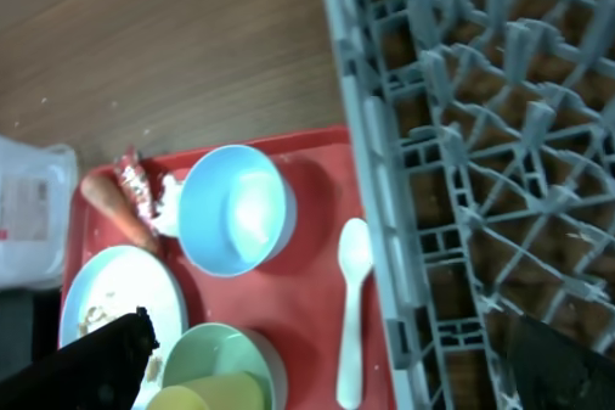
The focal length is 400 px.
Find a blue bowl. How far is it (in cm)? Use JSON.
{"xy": [235, 209], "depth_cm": 40.3}
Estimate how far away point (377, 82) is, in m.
0.330
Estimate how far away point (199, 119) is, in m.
0.448
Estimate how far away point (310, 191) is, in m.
0.375
